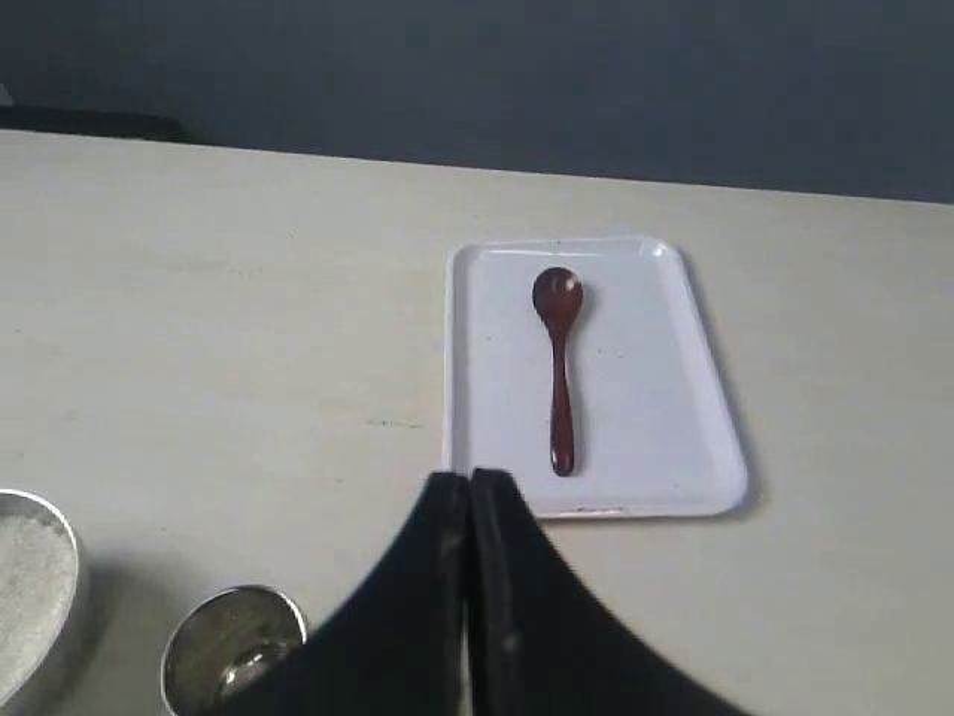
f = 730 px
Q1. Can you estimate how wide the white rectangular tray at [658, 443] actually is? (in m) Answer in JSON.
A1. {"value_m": 0.192}

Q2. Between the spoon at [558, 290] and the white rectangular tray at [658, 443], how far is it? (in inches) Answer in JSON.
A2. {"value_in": 5.8}

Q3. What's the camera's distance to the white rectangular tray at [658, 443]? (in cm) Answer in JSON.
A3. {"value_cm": 49.7}

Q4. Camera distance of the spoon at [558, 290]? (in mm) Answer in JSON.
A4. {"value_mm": 580}

